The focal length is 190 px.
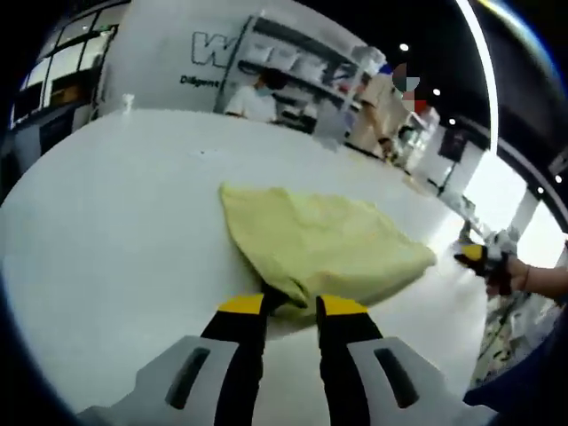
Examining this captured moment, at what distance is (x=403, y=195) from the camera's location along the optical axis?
0.705 m

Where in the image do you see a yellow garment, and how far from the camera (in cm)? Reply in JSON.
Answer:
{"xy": [319, 244], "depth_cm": 23.2}

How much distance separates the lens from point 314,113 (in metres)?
2.270

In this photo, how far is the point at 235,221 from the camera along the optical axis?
0.712 feet

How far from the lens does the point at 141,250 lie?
13.9cm

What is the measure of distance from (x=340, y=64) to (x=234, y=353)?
10.623 feet

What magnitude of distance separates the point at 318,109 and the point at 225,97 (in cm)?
123.6

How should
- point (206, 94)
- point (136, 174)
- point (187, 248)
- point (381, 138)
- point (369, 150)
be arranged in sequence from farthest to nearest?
point (206, 94) > point (369, 150) > point (381, 138) > point (136, 174) > point (187, 248)

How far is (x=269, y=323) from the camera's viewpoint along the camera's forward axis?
134mm

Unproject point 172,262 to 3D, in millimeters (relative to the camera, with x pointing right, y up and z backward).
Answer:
(-108, -46, -147)

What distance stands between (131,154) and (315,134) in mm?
2086

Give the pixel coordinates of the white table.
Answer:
(106, 222)

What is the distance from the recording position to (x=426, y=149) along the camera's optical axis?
374.9 cm

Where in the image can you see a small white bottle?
(128, 100)

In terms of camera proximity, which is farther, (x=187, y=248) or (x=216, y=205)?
(x=216, y=205)

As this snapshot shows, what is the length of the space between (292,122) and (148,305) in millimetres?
2293

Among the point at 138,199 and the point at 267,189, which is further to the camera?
the point at 267,189

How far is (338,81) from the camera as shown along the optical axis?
96.36 inches

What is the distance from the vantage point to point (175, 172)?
265 millimetres

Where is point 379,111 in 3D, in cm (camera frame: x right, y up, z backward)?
(68.7, 76.6, -116.3)
